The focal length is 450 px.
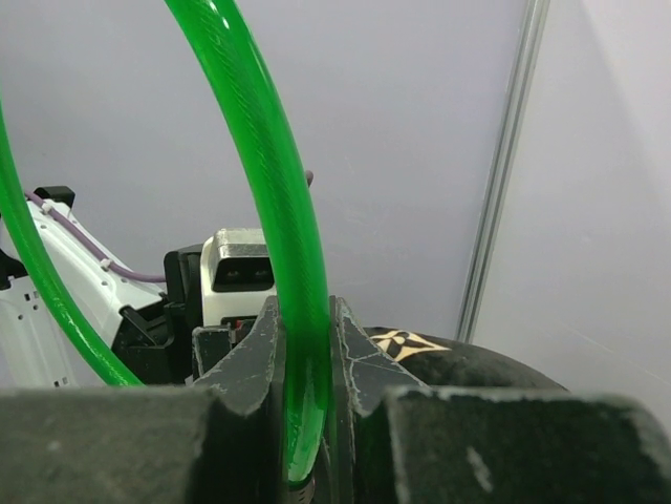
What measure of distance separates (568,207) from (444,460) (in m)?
0.889

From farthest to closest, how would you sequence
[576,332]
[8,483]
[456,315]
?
[456,315] > [576,332] > [8,483]

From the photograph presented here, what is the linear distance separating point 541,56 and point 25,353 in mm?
970

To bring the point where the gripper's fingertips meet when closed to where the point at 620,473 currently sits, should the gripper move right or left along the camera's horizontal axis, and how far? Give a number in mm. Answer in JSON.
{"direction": "right", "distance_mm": 27}

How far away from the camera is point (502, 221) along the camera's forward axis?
3.199 ft

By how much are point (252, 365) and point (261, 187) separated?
0.125ft

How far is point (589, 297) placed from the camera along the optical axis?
0.776 metres

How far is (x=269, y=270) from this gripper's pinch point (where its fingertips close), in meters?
0.146

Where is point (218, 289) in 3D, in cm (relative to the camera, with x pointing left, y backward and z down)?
(7.7, -29.4, 2.4)

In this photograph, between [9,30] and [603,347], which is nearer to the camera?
[9,30]

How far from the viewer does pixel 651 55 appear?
69.1 centimetres

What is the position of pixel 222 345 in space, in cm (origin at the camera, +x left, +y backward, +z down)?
(6.7, -26.6, 5.6)

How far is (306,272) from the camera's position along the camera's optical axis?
0.349 ft

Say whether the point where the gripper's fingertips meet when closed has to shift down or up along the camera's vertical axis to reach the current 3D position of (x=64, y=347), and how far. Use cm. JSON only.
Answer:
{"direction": "down", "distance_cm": 9.4}

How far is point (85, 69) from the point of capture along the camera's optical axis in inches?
26.99

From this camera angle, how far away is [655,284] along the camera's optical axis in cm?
67.4

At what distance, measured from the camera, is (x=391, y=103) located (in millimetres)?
859

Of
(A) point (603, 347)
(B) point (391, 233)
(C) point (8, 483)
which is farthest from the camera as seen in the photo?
(B) point (391, 233)

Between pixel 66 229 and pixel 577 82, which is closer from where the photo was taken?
pixel 66 229

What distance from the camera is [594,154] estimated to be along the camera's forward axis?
0.773 metres

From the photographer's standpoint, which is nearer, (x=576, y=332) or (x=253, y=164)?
(x=253, y=164)

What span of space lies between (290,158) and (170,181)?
736 mm

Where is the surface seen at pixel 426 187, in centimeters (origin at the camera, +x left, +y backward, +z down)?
(-18.4, -93.4, -13.2)

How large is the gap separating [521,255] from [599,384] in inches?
10.81

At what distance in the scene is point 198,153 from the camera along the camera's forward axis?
0.775 metres

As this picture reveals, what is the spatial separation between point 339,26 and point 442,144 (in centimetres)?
30.2

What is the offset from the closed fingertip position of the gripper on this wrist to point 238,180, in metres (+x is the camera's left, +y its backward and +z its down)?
(0.167, -0.661, -0.146)
